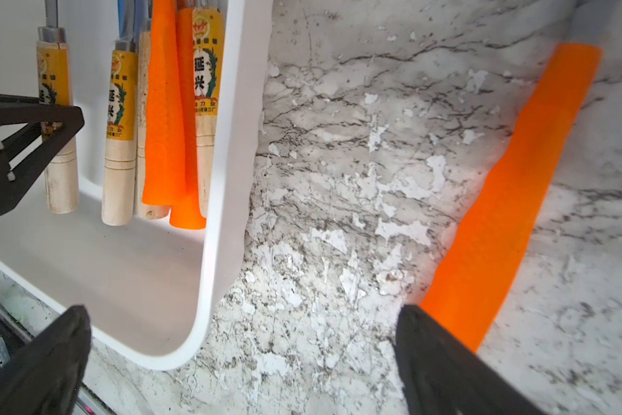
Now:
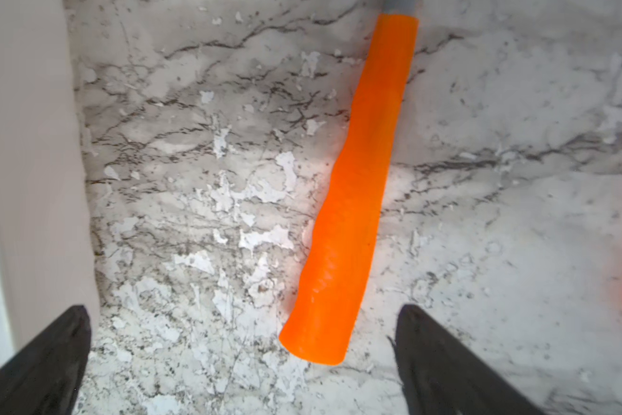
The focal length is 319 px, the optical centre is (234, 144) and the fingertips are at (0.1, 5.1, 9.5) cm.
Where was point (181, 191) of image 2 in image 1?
[331, 174]
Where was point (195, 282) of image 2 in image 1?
[326, 257]
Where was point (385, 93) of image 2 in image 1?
[556, 112]
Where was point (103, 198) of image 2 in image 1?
[262, 169]
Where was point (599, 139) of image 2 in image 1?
out of view
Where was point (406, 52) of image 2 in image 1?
[584, 80]
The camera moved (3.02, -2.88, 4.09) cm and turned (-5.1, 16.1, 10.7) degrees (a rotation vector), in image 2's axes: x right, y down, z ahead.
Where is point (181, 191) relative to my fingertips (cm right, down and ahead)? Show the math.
Same point in image 1: (331, 174)
Lens distortion: small
With the camera's turn undone = (331, 174) rotated by (5.1, -16.1, -10.7) degrees = (240, 135)
Shift in x = 240 - 181 = 59 px
Pixels from centre = 240 - 234 = 6 px
Depth = (focal length · move right - pixels from centre · move ahead) / shift = (319 · 3.02 - 6 · 4.09) / 59 = (963.38 - 24.54) / 59 = 938.84 / 59 = 15.9 cm
Right of the camera = (x - centre x) · depth / focal length = (181 - 234) · 15.9 / 319 = -2.6 cm
Down from the camera = (y - centre y) · depth / focal length = (191 - 144) · 15.9 / 319 = 2.3 cm
Offset = (right, down, depth) - fingertips = (-2.6, 2.3, 15.9) - (0.1, 5.1, 9.5) = (-2.7, -2.8, 6.4) cm
If I closed now, would that point be between the fingertips? no
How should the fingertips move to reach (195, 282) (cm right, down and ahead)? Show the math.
Same point in image 1: (326, 257)
Lens distortion: small
With the camera's turn undone = (326, 257) rotated by (5.1, -16.1, -10.7) degrees = (249, 212)
Shift in y = 212 - 282 = -70 px
Pixels from centre = 212 - 144 = 68 px
Depth = (focal length · move down - pixels from centre · move ahead) / shift = (319 · (-2.88) - 68 · 4.09) / (-70) = (-918.72 - 278.12) / (-70) = -1196.84 / (-70) = 17.1 cm
Right of the camera ≈ -2.1 cm
Down from the camera ≈ 6.9 cm
Offset = (right, down, depth) - fingertips = (-2.1, 6.9, 17.1) - (0.1, 5.1, 9.5) = (-2.2, 1.8, 7.6) cm
If I closed now, would that point be between the fingertips? no
